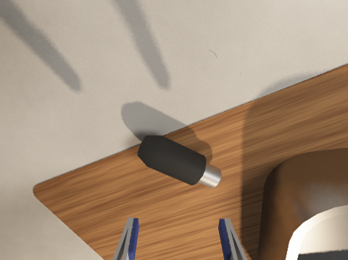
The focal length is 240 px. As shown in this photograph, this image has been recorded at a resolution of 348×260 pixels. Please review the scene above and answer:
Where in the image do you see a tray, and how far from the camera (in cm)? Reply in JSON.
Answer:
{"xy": [331, 194], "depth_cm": 11.4}

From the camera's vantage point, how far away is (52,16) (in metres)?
0.099

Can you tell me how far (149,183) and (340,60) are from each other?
0.394 ft

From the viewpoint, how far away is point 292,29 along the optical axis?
10.4 centimetres

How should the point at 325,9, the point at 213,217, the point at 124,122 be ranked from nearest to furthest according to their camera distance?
the point at 325,9, the point at 124,122, the point at 213,217

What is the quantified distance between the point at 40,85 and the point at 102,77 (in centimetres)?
3.1

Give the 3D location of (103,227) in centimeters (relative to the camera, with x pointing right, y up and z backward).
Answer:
(-5.1, -7.1, -17.3)

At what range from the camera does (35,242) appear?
182 mm

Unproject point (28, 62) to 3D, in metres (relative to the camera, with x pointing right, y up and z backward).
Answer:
(-0.067, 0.031, -0.109)

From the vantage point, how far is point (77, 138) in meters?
0.131

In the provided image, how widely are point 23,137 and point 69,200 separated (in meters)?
0.052

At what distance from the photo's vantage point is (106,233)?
17.6 cm

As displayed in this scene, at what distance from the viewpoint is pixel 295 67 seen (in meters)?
0.113

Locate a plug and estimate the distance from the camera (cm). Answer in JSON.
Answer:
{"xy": [178, 161], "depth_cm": 12.0}

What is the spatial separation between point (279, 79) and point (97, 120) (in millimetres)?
93

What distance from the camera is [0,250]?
0.186 metres

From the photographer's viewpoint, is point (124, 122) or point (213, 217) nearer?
point (124, 122)

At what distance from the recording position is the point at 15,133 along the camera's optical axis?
129 mm

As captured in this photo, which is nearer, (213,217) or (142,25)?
(142,25)
